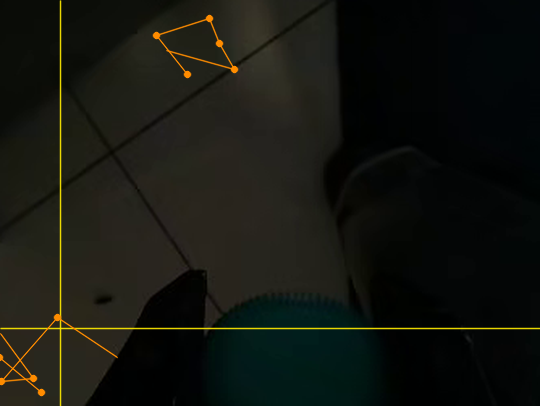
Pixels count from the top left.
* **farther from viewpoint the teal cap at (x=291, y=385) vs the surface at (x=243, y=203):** surface at (x=243, y=203)
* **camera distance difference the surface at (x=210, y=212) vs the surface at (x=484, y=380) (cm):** 53.4
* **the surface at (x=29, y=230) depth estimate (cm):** 61.8
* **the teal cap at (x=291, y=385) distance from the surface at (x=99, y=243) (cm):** 55.9
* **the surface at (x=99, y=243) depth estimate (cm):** 61.9
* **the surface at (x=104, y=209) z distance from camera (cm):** 61.3
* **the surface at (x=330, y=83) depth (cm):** 58.7
